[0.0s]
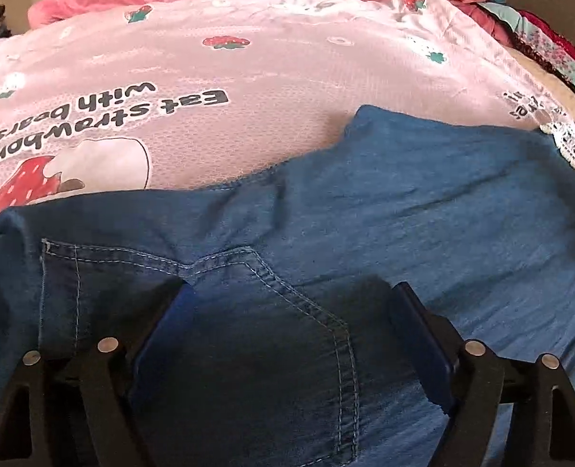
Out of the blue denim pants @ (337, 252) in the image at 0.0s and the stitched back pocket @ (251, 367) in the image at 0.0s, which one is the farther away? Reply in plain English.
the blue denim pants
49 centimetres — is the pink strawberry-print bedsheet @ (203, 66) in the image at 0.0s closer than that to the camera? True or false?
true
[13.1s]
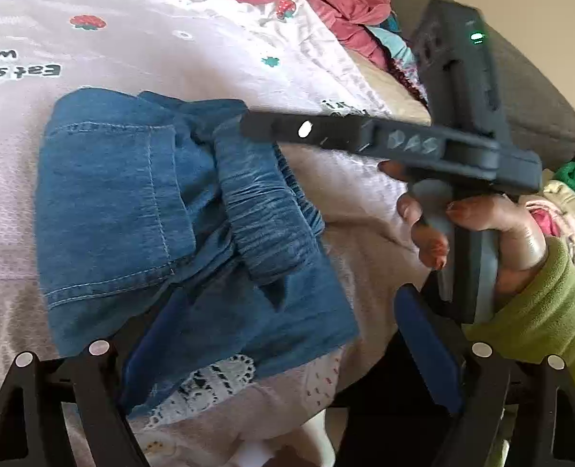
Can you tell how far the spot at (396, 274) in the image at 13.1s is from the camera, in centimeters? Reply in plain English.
The camera is 26.2 centimetres from the spot at (396, 274) in the image at 13.1s.
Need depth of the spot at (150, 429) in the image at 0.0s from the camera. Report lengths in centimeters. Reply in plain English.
7.7 centimetres, roughly.
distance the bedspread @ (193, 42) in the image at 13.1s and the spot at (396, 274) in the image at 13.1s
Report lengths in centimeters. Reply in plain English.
Somewhere around 39.3 centimetres.
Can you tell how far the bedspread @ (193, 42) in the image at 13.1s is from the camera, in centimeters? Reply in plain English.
The bedspread @ (193, 42) in the image at 13.1s sits about 33.6 centimetres away.
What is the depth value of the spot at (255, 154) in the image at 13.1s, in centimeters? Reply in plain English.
The depth is 16.0 centimetres.
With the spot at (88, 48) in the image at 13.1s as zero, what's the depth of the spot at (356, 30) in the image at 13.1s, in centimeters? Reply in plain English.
The spot at (356, 30) in the image at 13.1s is farther by 74.6 centimetres.
